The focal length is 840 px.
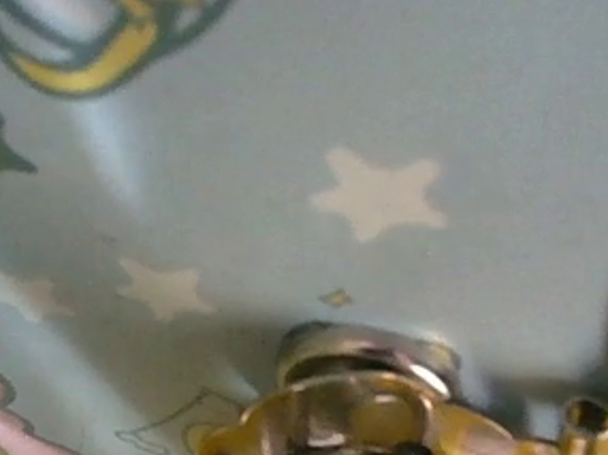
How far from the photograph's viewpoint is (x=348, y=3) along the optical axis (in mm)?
45

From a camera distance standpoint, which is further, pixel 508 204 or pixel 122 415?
pixel 122 415

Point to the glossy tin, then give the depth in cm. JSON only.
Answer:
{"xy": [513, 30], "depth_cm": 4.5}

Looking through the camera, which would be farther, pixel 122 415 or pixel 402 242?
pixel 122 415

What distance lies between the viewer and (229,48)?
0.048 meters

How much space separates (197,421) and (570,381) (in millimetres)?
35

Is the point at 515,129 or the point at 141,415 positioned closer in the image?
the point at 515,129

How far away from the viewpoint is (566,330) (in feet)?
0.207

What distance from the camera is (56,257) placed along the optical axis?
0.207 feet

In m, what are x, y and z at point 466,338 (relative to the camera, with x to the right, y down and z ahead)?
(0.013, 0.009, 0.065)

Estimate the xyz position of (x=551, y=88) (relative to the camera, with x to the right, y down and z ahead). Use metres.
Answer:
(0.014, -0.008, 0.048)

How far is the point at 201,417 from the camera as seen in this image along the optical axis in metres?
0.079

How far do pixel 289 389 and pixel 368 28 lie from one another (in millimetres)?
33

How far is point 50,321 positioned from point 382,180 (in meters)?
0.032

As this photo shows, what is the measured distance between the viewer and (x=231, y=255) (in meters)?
0.061

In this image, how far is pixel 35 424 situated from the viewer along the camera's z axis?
0.082 metres

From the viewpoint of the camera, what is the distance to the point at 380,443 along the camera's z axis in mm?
71
